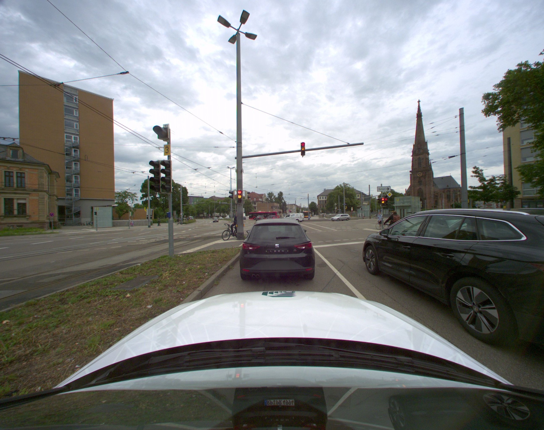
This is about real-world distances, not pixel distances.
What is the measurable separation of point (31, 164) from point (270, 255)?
48.9 metres

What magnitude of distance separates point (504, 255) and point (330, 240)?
10228mm

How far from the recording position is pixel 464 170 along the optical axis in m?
17.3

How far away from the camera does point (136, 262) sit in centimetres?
733

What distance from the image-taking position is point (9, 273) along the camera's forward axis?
619cm

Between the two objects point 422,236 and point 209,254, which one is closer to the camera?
point 422,236

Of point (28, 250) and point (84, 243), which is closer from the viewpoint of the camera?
point (28, 250)

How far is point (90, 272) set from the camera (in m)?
6.18

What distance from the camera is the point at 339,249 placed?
9.17 m

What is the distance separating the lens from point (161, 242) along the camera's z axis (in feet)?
43.8

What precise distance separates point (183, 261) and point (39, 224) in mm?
44285

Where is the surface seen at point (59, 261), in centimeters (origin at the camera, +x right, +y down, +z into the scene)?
(-847, 182, 795)

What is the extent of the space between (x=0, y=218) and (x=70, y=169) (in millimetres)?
31137

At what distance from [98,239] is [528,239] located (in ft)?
73.8

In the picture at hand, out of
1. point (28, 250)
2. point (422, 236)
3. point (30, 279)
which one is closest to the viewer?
point (422, 236)

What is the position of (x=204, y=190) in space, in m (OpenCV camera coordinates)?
(-10.21, -3.27, 28.95)

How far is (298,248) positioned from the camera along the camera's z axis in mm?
4389

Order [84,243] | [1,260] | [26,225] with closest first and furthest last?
[1,260], [84,243], [26,225]

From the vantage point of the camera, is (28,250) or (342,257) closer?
(342,257)

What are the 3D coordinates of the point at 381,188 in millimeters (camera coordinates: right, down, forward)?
(10241, -2460, 19760)

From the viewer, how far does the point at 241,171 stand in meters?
13.2

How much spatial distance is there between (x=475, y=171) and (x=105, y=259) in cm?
3035

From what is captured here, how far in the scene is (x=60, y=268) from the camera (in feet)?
22.0
